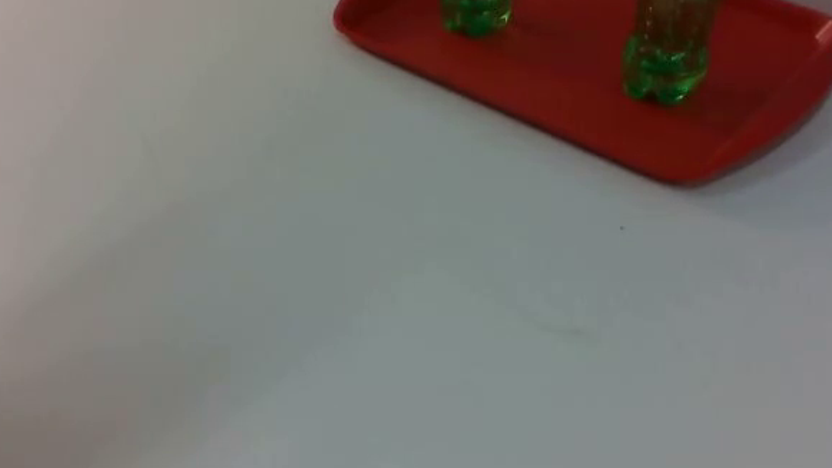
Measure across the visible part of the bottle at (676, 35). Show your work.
Actual size ~ 5.1 cm
Edge pixels: (636, 27), (707, 41)
Size in the image = sqrt((707 - 636)**2 + (41 - 27)**2) = 72 px
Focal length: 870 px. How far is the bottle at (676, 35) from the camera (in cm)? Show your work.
Distance from the camera = focal length * actual size / size in the image = 870 * 5.1 / 72 = 61.6 cm
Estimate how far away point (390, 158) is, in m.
0.631
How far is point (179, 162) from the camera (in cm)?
64.0
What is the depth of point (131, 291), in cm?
55.5
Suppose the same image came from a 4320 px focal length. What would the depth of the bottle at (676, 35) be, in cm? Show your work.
Distance from the camera = focal length * actual size / size in the image = 4320 * 5.1 / 72 = 306.0 cm
